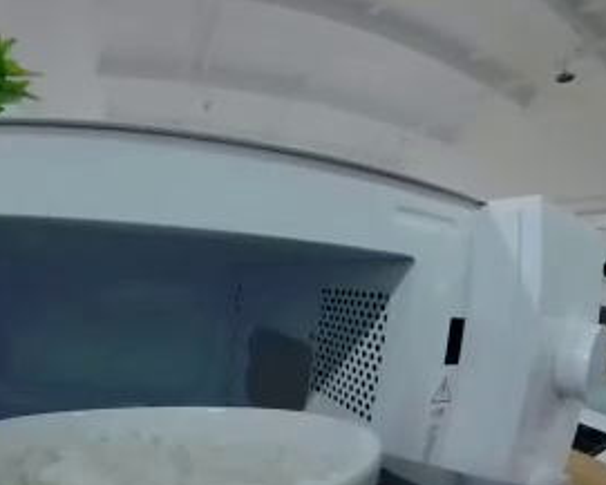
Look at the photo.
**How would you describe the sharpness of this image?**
The image is rather soft and slightly blurry, with little fine detail.

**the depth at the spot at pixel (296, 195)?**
127 mm

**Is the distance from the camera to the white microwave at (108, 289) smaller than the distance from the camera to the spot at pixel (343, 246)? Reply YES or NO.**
NO

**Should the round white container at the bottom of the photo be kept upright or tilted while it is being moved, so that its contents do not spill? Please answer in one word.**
Upright

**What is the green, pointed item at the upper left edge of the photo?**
Leaves of a plant, real or artificial

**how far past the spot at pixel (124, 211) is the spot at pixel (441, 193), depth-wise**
70 mm

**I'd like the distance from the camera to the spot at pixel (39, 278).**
275 mm

